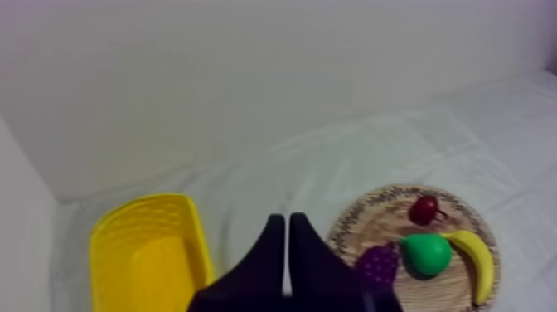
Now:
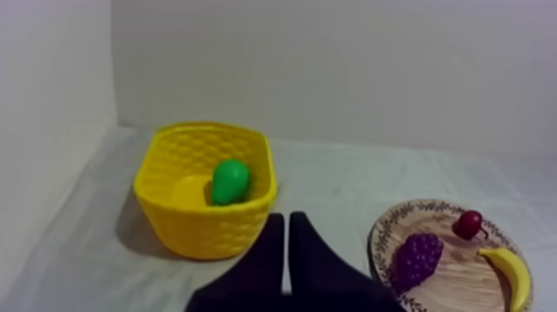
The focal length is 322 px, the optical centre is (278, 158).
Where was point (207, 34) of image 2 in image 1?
[97, 95]
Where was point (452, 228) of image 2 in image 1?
[409, 216]
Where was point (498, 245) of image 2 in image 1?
[460, 220]
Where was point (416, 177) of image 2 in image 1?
[361, 159]
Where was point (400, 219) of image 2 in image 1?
[352, 226]
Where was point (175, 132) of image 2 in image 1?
[107, 223]
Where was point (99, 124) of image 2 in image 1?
[41, 221]
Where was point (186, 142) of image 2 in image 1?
[122, 224]
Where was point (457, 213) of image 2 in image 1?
[412, 196]
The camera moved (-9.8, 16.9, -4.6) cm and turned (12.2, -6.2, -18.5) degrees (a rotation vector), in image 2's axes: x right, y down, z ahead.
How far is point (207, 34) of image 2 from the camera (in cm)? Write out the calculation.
In image 1: (97, 95)
Lens distortion: too large to triangulate
Depth by eye ≈ 64.1 cm
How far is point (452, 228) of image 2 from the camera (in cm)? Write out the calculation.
In image 1: (409, 216)
Lens distortion: too large to triangulate
Depth by eye ≈ 54.5 cm
